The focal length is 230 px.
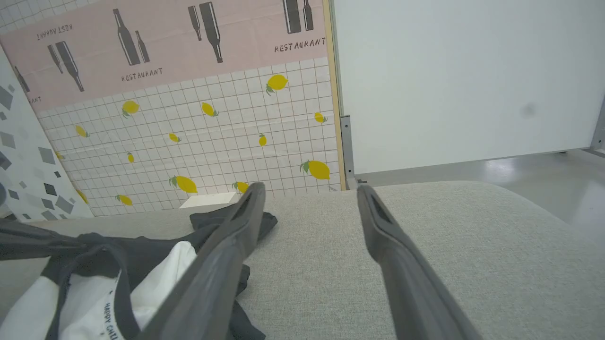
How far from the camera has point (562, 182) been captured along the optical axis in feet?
3.171

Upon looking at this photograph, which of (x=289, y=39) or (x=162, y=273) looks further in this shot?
(x=289, y=39)

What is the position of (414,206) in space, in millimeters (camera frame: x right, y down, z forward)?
(182, 62, 372)

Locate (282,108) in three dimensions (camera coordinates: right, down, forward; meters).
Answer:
(-0.068, -0.226, 0.890)

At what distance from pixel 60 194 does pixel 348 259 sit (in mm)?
1547

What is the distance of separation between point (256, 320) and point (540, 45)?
1.377 metres

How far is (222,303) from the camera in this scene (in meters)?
0.066

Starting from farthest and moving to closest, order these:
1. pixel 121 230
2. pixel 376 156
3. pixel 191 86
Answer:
pixel 376 156 → pixel 191 86 → pixel 121 230

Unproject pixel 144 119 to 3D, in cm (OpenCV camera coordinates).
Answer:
(-63.8, -19.9, 94.8)

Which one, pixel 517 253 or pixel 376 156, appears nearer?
pixel 517 253

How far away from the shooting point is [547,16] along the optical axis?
33.47 inches

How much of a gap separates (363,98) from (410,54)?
247 mm

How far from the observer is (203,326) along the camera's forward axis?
5.6 centimetres

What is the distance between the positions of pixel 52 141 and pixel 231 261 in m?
1.471

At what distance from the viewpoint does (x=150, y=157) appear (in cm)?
101.8

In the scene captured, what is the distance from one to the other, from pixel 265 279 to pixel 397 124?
986mm

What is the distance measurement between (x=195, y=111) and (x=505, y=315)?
1.002 m

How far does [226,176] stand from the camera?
102.6 centimetres

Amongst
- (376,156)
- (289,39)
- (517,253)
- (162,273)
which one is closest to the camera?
(162,273)

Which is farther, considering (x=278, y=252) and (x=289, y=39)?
(x=289, y=39)

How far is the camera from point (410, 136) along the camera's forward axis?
1.086m

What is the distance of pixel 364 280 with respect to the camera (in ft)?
0.835

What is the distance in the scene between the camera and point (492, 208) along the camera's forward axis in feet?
1.126
